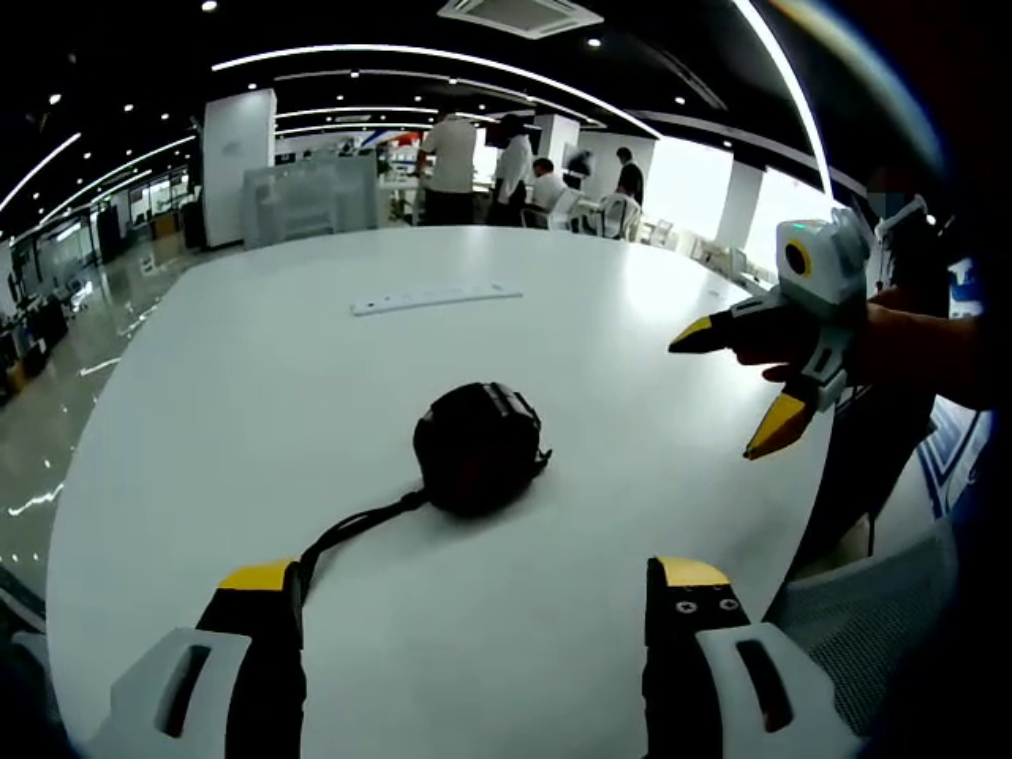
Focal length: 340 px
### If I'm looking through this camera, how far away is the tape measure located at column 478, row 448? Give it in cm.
20.6 cm

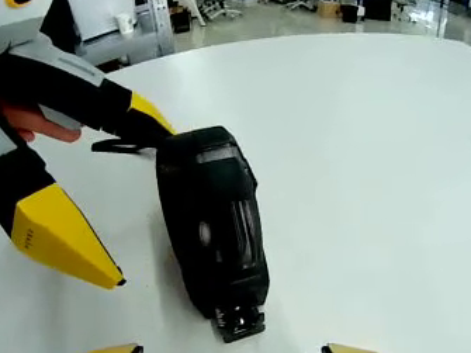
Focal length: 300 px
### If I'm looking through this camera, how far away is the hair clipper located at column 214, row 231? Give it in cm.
13.3 cm

